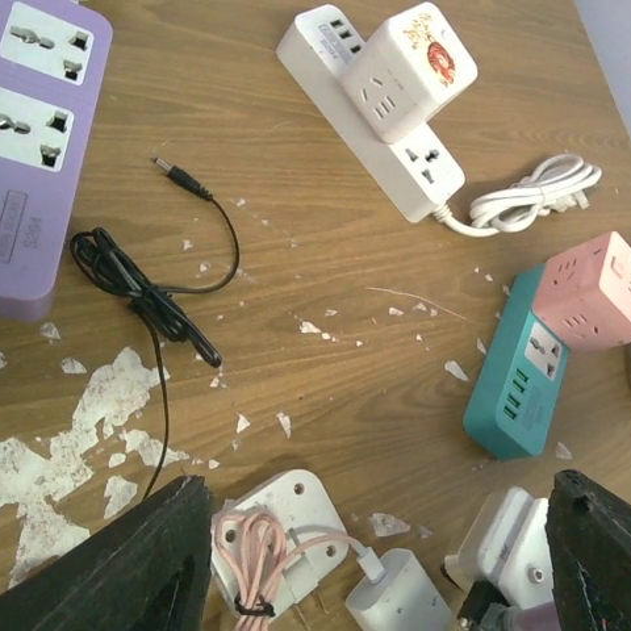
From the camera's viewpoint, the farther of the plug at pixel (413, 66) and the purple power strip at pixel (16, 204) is the plug.
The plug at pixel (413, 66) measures 8 centimetres across.
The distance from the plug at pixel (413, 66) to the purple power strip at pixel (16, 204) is 22 centimetres.
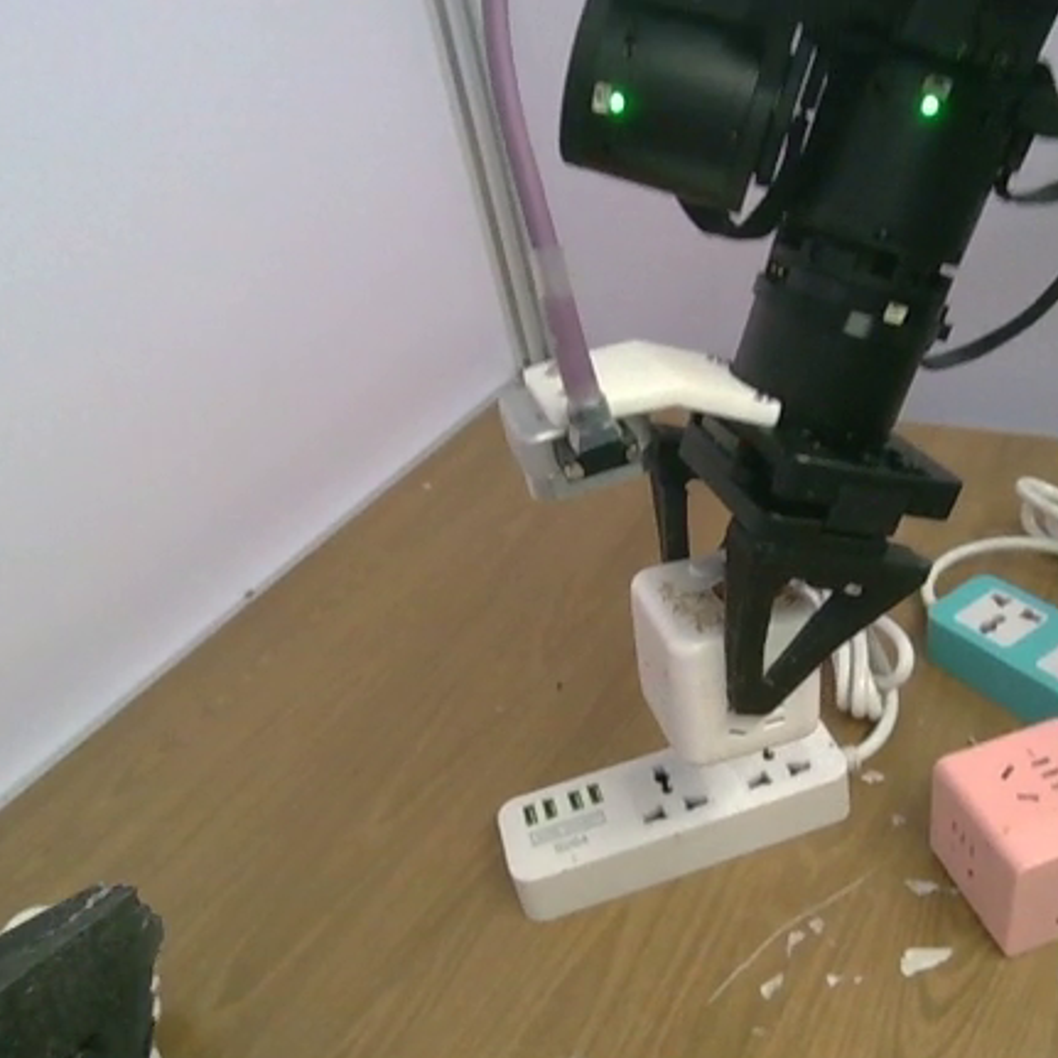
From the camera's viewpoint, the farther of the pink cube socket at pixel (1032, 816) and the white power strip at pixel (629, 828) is the white power strip.
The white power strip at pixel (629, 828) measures 6 centimetres across.
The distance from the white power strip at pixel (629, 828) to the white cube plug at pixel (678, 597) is 13 centimetres.
